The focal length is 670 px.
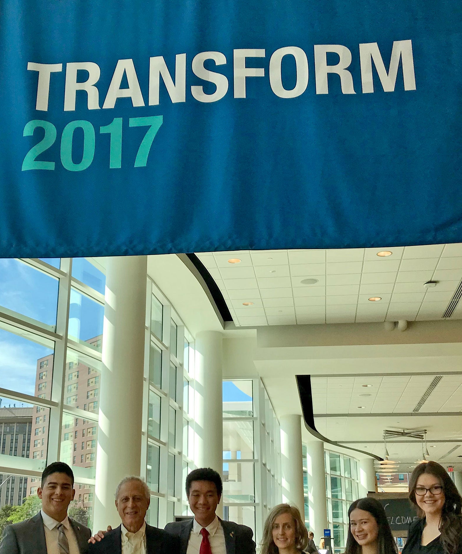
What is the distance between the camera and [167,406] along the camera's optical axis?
12.2 metres

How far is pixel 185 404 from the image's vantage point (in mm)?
14094

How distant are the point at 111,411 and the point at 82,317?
2.08 m

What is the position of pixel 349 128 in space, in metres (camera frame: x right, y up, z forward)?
(0.38, 0.48, 2.17)

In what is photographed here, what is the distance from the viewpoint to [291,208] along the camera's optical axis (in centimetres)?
214

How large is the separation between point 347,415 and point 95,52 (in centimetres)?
1998

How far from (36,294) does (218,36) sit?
6.37 m

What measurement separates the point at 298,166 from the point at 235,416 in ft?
49.4

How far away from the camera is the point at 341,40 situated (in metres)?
2.26

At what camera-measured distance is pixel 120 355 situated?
760 cm

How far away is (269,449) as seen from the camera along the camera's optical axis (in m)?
19.8

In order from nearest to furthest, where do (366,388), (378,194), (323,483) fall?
(378,194) → (366,388) → (323,483)

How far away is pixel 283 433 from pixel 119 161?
774 inches

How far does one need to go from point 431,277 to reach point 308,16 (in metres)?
9.32

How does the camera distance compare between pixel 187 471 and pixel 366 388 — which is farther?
pixel 366 388

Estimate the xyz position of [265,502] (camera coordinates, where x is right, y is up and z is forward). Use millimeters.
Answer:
(896, -5820, 17054)

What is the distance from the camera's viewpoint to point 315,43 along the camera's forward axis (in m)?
2.27

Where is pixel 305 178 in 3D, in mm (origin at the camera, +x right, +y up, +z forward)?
(241, 316, 2155)

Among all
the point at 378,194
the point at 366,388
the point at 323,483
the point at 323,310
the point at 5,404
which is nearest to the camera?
the point at 378,194

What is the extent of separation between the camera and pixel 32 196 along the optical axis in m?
2.21

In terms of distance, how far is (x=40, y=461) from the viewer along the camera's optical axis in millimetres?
7693

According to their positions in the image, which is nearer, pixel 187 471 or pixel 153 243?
pixel 153 243

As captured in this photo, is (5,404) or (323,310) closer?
(5,404)
